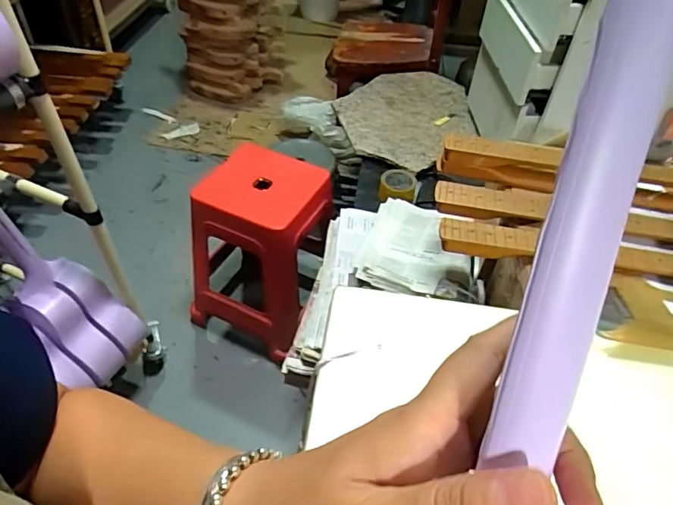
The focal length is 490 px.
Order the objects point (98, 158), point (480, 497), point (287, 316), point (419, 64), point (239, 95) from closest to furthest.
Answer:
point (480, 497) → point (287, 316) → point (419, 64) → point (98, 158) → point (239, 95)

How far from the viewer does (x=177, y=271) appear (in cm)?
166.5

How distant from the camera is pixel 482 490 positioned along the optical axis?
5.57 inches

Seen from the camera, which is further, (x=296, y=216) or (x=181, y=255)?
(x=181, y=255)

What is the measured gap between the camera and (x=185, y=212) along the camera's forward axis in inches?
74.55

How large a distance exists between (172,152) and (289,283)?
3.757ft

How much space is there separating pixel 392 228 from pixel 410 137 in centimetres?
48.4

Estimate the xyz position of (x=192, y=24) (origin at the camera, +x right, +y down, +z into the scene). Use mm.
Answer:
(-676, -1073, 2303)

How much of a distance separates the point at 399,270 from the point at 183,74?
2.104 metres

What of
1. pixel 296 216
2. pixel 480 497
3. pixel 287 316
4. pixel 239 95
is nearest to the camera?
pixel 480 497

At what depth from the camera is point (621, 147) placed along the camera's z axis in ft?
0.460

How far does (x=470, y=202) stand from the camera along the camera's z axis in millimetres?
796

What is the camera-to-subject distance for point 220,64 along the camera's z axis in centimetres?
230.1

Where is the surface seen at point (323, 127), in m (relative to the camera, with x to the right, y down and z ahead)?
(-0.053, -0.497, 1.951)

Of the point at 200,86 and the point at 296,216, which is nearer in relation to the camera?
the point at 296,216

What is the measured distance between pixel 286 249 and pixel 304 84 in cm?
165.6

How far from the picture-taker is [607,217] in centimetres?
14.5

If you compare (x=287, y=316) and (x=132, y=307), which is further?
(x=287, y=316)

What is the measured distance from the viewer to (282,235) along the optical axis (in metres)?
1.151

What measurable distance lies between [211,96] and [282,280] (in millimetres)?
1527

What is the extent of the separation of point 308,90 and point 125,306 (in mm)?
1753

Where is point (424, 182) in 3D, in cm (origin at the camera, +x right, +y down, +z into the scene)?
(23.6, -18.7, 130.5)

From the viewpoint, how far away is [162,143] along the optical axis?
2.124 m
